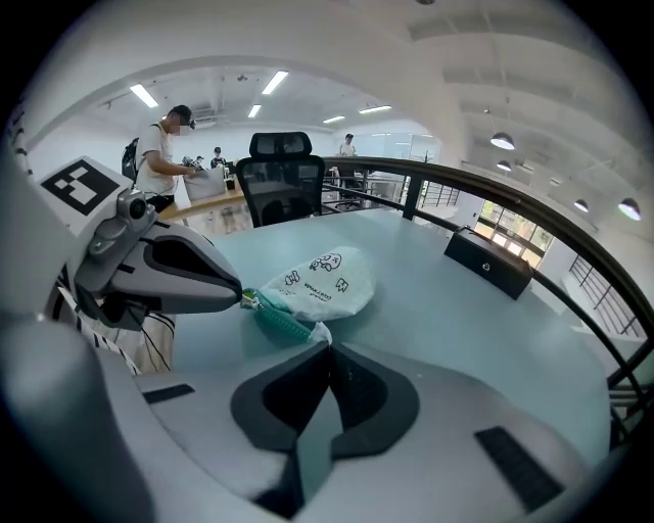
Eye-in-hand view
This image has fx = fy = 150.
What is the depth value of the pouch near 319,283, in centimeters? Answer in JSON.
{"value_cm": 20.5}
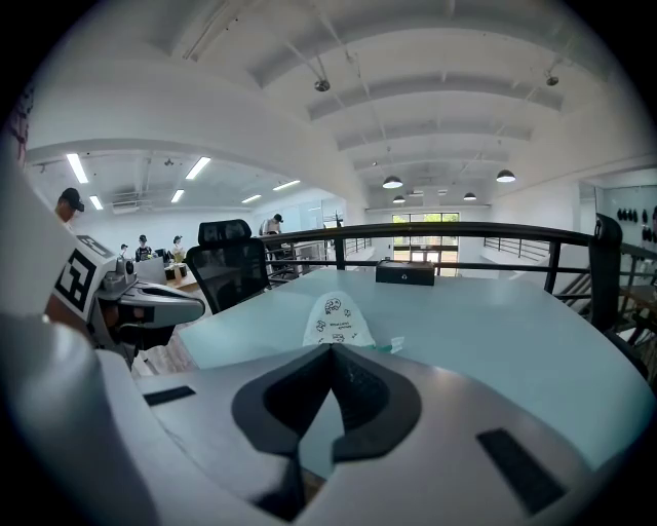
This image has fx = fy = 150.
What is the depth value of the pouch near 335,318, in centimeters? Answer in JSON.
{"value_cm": 34.1}
